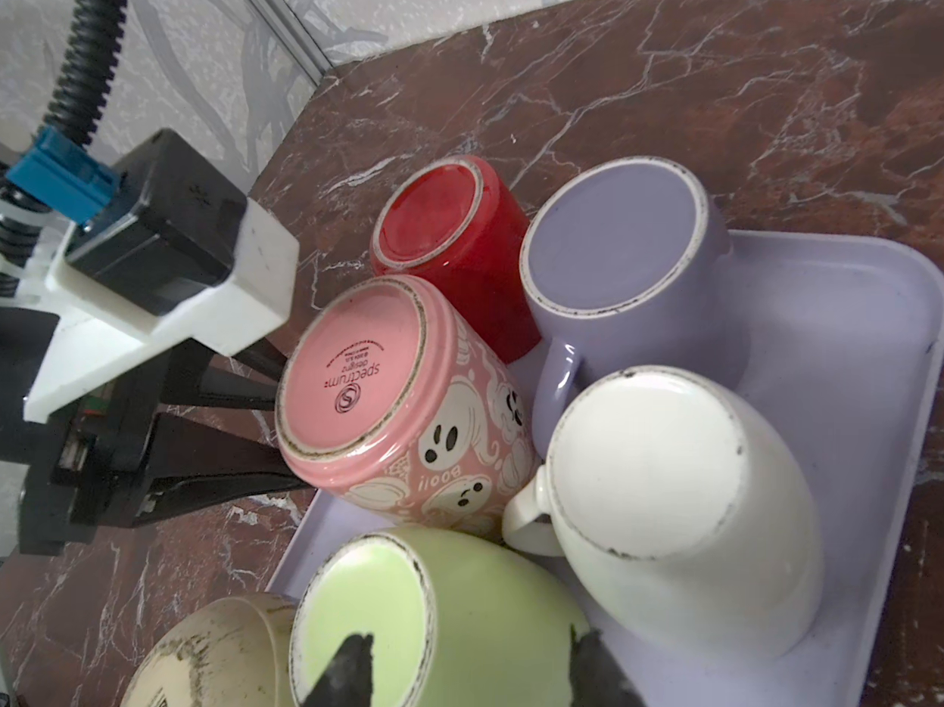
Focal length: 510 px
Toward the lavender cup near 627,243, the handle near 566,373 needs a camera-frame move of 2.1 centimeters to the right, 4.6 centimeters up and 0.9 centimeters back.
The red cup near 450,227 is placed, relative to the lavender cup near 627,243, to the left in this shot.
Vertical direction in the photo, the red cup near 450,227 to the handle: down.
